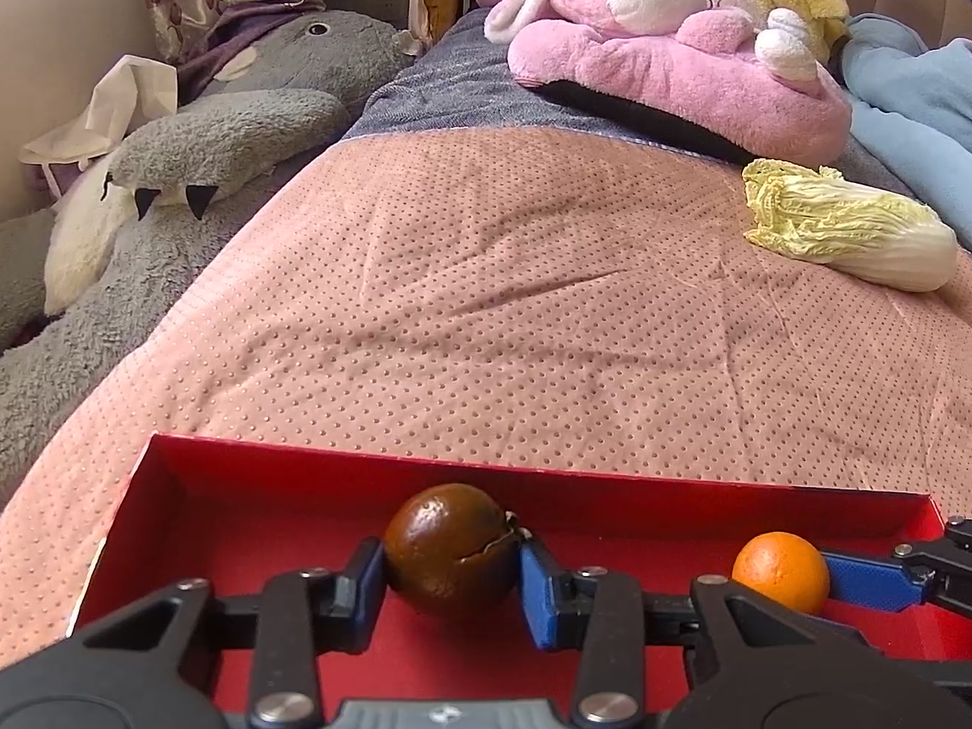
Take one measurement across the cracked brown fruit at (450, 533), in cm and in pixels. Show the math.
Physical span: about 3.6 cm
Edge pixels: (445, 484), (459, 615)
Span in pixels = sqrt((459 - 445)^2 + (615 - 484)^2) = 132 px
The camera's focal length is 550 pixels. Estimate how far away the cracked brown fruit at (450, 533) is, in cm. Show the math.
Depth = focal length * physical span / span in pixels = 550 * 3.6 / 132 = 15.0 cm
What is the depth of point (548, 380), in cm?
25.0
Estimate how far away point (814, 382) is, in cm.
26.3
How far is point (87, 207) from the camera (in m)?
0.614
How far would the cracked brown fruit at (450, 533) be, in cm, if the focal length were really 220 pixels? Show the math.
Depth = focal length * physical span / span in pixels = 220 * 3.6 / 132 = 6.0 cm
